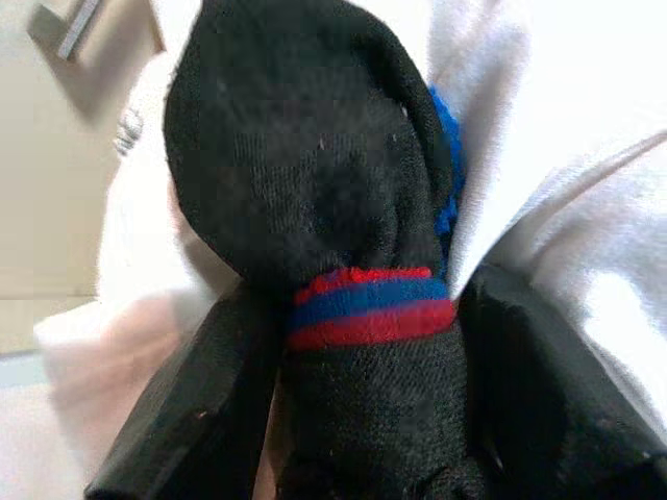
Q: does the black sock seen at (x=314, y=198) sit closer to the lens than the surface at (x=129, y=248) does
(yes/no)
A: Yes.
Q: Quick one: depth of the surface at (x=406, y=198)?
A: 7.7 cm.
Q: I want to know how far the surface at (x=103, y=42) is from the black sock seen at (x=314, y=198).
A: 21.5 cm.
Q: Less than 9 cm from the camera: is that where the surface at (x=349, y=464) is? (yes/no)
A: Yes.
